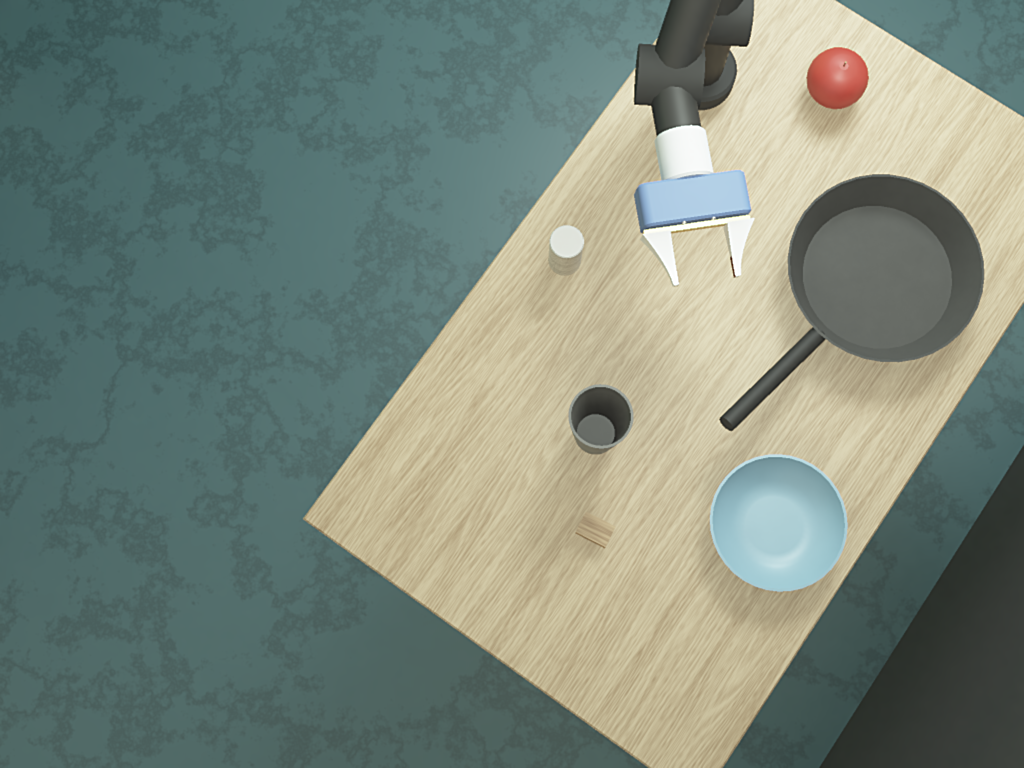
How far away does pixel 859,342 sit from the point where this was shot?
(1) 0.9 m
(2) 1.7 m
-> 2
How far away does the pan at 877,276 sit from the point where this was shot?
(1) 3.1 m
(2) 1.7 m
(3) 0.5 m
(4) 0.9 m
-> 2
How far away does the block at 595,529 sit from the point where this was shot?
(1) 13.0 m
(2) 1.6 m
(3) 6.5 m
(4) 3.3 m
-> 2
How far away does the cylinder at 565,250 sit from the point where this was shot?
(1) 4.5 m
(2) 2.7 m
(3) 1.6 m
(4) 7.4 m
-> 3
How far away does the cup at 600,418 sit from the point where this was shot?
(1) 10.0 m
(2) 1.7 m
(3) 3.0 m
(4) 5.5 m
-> 2
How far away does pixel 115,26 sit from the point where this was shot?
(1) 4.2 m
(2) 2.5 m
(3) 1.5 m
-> 2
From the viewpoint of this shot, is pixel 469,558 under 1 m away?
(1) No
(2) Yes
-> 1
